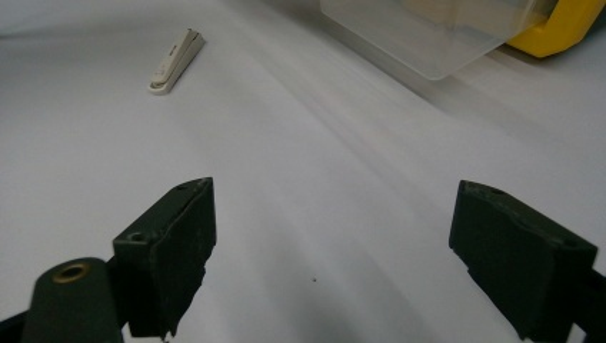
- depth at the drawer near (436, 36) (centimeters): 16
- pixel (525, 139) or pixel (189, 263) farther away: pixel (525, 139)
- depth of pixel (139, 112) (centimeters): 22
